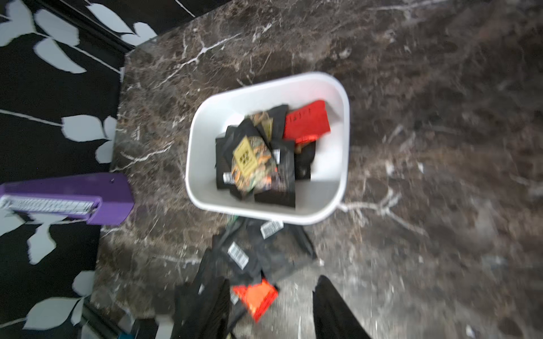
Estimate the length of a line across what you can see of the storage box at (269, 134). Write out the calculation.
Physical span ≈ 16.5 cm
Endpoints: (263, 218), (273, 80)
Span in the image = √((273 - 263)² + (218 - 80)²) = 138 px
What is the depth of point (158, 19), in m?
0.493
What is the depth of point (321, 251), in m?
0.260
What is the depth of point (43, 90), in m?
0.467
